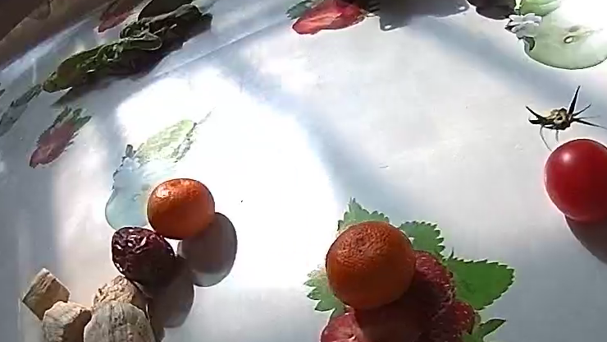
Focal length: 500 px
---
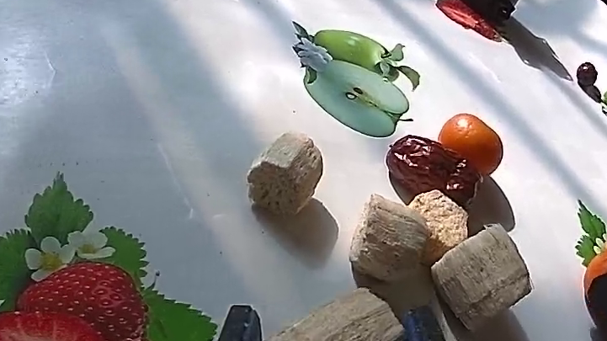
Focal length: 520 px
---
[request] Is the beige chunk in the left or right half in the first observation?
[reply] left
